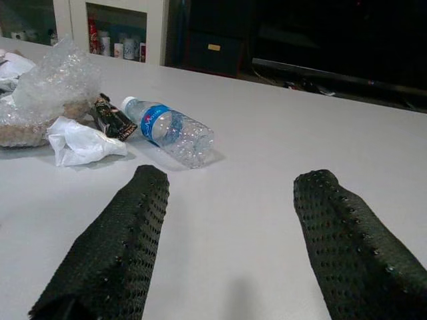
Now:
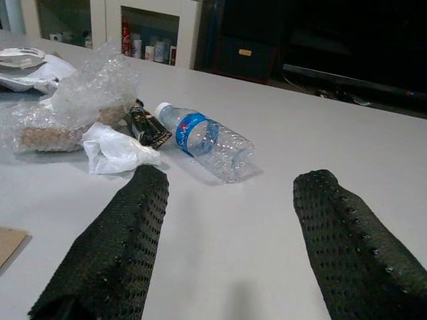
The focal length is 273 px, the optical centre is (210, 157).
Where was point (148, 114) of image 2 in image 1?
[114, 108]
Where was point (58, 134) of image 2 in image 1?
[22, 129]
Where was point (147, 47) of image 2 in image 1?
[115, 45]
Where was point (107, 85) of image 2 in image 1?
[68, 80]
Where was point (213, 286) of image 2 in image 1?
[174, 256]
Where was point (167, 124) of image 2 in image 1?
[133, 117]
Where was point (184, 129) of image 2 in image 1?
[148, 120]
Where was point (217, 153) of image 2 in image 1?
[181, 142]
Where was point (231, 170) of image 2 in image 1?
[194, 156]
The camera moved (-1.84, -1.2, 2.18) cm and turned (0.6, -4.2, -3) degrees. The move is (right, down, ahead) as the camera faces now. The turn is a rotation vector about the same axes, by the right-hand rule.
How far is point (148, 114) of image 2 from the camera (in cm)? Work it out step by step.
Same point in image 1: (114, 108)
Lens distortion: small
With the camera's turn undone = (114, 108) rotated by (-0.6, 4.2, 3) degrees = (139, 108)
Parallax in x = 139 − 148 = -9 px, too small to triangulate
Estimated depth ≈ 37.0 cm
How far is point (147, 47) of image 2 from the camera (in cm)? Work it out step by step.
Same point in image 1: (115, 45)
Lens distortion: small
With the camera's turn undone = (115, 45) rotated by (-0.6, 4.2, 3) degrees = (143, 47)
Parallax in x = 143 − 147 = -4 px, too small to triangulate
Estimated depth ≈ 117.9 cm
